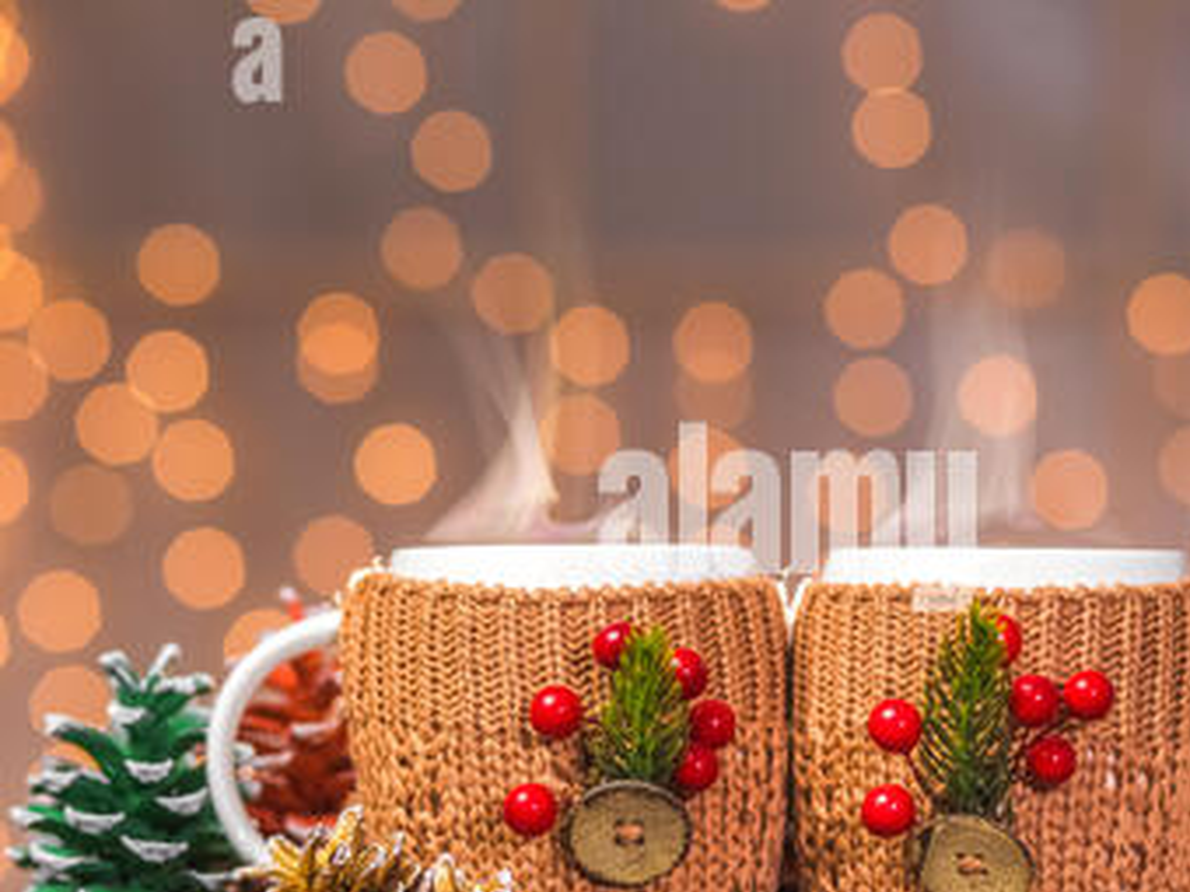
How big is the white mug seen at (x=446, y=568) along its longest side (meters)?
0.121 meters
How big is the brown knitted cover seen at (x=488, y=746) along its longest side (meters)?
0.108 meters
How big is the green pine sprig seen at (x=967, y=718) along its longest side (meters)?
0.045 meters
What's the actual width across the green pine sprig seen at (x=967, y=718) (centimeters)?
1.8 centimeters
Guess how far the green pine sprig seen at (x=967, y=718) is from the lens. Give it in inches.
20.8 inches
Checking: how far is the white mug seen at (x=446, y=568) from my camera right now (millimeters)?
542 millimeters
